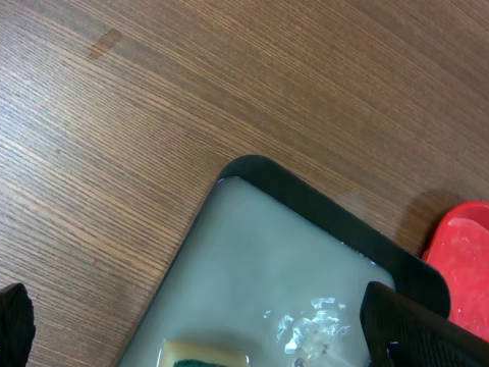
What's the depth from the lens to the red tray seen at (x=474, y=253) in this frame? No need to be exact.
0.28 meters.
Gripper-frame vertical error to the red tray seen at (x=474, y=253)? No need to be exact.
0.11 meters down.
